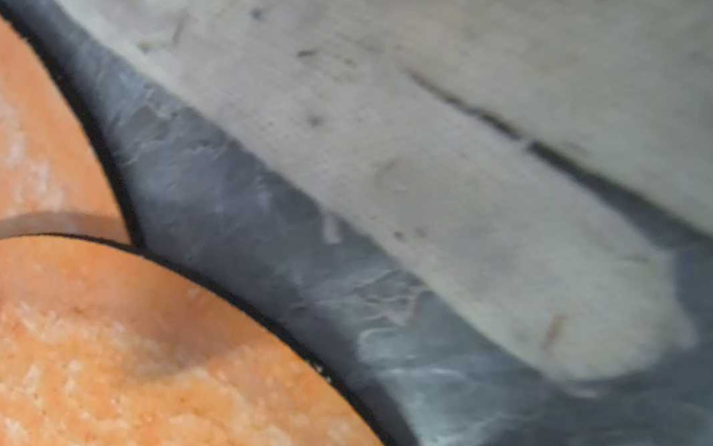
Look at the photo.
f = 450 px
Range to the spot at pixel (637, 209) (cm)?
7.5 cm
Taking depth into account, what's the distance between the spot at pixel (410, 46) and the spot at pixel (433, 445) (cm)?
6.9 cm
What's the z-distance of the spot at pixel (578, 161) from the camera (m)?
0.074 m
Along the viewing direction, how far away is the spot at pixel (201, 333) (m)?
0.092 m
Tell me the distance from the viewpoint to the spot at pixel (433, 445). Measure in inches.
3.6 in
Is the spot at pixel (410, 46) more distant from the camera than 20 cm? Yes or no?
No
